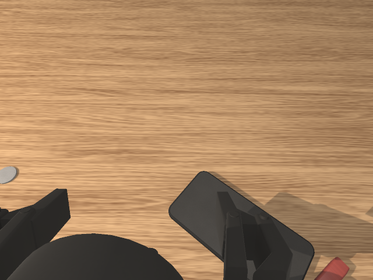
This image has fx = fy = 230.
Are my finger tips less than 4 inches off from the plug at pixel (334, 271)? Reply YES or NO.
NO
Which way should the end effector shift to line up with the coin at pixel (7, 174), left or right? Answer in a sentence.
With respect to the fingers, the coin at pixel (7, 174) is located on the left.
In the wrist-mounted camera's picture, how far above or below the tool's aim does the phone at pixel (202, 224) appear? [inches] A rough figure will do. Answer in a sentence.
In the gripper's frame, the phone at pixel (202, 224) sits relative to its pointing line, up or down, at 3 inches down.
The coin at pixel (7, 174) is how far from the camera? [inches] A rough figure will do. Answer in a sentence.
Seen from the camera, the coin at pixel (7, 174) lies at a depth of 11 inches.
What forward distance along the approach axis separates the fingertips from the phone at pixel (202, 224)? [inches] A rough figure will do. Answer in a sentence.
Only counting the approach direction, the phone at pixel (202, 224) is forward of the fingertip plane by 3 inches.
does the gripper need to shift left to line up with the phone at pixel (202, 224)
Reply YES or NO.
NO
